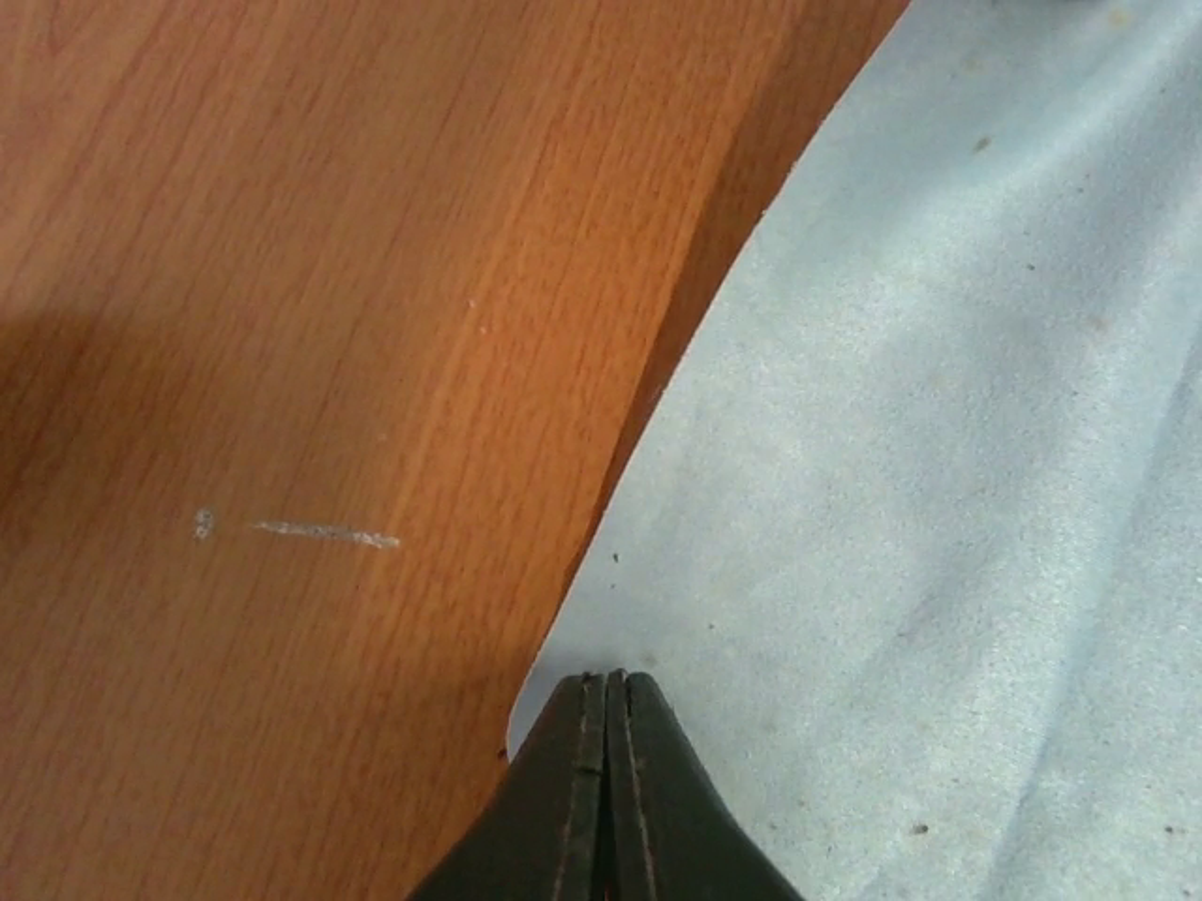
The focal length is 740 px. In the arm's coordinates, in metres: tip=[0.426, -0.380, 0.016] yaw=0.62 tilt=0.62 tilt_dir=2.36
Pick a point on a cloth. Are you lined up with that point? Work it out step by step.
Cloth: pixel (894, 554)
Going straight down, the gripper lands at: (605, 721)
Gap right in the image: about 0.037 m
Gap up in the image: about 0.021 m
Image right, in the arm's axes = (cos(yaw), sin(yaw)) = (cos(0.62), sin(0.62)) = (0.814, 0.581)
Image up, in the arm's axes = (-sin(yaw), cos(yaw)) = (-0.581, 0.814)
Move = gap right * image right + gap up * image up = 0.037 * (0.814, 0.581) + 0.021 * (-0.581, 0.814) = (0.018, 0.039) m
Goal = tip + move = (0.426, -0.380) + (0.018, 0.039) = (0.444, -0.341) m
Length of the move = sqrt(0.018^2 + 0.039^2) = 0.043 m
Lined up (within 0.02 m)? 0.043 >= 0.02, so no
